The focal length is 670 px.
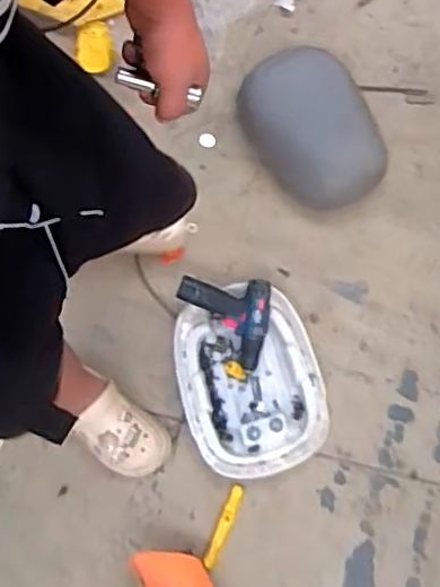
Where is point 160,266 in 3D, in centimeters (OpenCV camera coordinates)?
(-12.3, -6.3, 142.0)

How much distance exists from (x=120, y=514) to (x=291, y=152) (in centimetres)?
82.4

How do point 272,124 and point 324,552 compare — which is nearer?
point 324,552

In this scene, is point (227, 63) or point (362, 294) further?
point (227, 63)

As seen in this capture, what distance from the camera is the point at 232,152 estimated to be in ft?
4.96

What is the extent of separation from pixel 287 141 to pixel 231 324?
1.432 feet

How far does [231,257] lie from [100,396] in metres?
0.39

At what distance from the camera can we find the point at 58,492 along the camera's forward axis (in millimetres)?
1387

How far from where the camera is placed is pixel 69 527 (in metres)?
1.38

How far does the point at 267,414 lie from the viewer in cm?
135.8

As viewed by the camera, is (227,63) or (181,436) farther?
(227,63)

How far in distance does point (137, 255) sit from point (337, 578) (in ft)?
2.38

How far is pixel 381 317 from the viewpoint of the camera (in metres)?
1.40

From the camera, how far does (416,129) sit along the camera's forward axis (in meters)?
1.49

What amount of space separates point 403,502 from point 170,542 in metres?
0.45

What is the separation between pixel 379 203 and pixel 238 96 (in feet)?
1.36

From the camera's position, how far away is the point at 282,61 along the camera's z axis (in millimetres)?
1492

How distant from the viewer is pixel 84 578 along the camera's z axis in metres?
1.35

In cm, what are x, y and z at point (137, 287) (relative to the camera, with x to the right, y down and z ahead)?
(-17.1, -2.0, 141.6)

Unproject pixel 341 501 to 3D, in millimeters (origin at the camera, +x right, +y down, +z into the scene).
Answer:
(234, 388, 1342)

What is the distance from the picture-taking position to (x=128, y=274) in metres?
1.42
